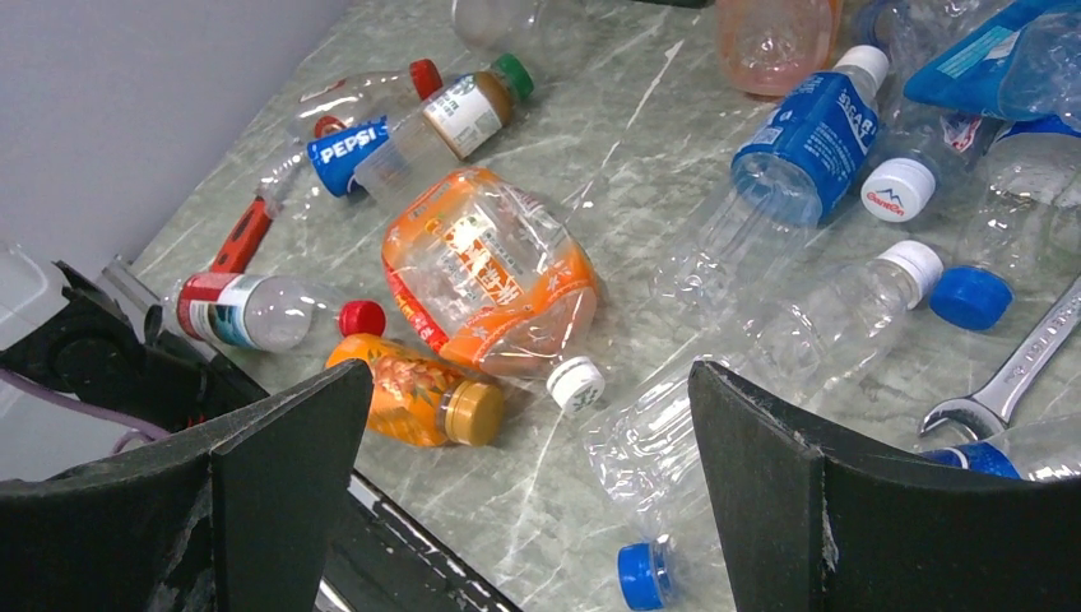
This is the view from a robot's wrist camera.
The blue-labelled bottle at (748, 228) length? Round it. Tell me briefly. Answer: Roughly 0.19 meters at its longest.
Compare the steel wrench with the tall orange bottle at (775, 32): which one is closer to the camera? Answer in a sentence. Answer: The steel wrench sits closer.
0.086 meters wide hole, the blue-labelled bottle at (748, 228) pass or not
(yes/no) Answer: Yes
